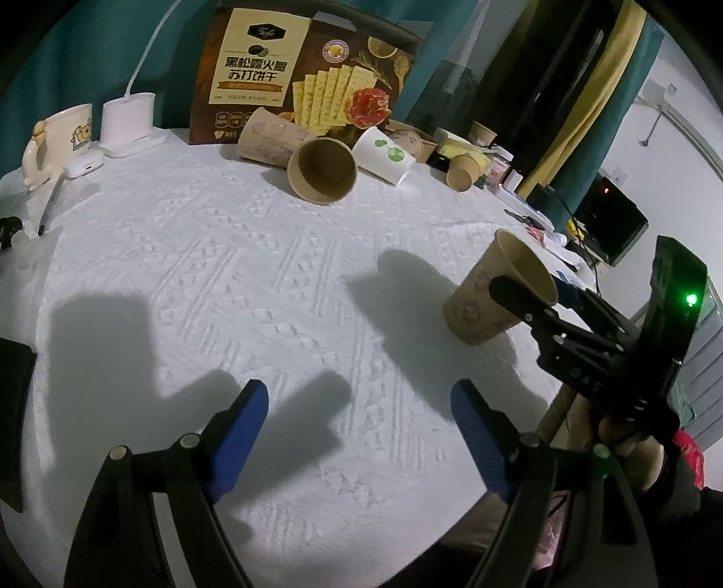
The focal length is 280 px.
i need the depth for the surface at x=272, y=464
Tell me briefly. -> The surface at x=272, y=464 sits about 12.1 cm away.
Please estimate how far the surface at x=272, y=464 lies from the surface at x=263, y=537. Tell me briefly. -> Best guess: 4.1 cm.
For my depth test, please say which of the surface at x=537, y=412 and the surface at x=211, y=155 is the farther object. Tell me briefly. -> It's the surface at x=211, y=155.
